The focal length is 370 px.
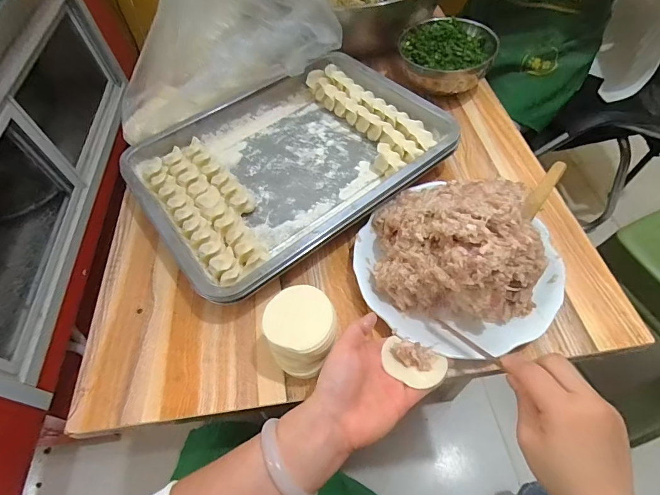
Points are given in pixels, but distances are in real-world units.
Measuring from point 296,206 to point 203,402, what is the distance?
0.251 m

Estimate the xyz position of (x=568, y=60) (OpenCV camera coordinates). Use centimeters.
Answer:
(52.2, -40.9, 81.8)

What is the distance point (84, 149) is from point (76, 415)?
0.872 meters

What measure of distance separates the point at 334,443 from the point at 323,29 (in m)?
0.503

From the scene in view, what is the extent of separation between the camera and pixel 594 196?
1.264m

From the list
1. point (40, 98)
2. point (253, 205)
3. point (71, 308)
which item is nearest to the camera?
point (253, 205)

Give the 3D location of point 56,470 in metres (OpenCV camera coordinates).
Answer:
(-0.778, 0.634, 1.062)

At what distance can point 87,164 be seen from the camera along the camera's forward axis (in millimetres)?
1015

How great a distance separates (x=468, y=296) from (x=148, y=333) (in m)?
0.357

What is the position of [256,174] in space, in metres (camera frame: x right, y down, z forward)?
(-0.104, -0.103, 0.525)

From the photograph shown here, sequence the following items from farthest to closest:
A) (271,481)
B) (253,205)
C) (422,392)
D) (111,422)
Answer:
1. (253,205)
2. (111,422)
3. (422,392)
4. (271,481)

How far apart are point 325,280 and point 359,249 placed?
0.056 m

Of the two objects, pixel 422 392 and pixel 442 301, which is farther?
pixel 442 301

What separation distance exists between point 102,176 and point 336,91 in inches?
30.13

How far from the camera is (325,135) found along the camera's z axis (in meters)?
0.558

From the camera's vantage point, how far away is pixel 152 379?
39.9 centimetres

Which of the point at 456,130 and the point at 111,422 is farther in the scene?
the point at 456,130

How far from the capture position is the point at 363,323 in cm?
33.8

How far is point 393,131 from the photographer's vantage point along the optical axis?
0.519m

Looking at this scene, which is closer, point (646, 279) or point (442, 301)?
point (442, 301)

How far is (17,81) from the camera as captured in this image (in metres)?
0.839

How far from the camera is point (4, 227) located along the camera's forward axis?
0.972 metres

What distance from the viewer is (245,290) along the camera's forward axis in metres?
0.391
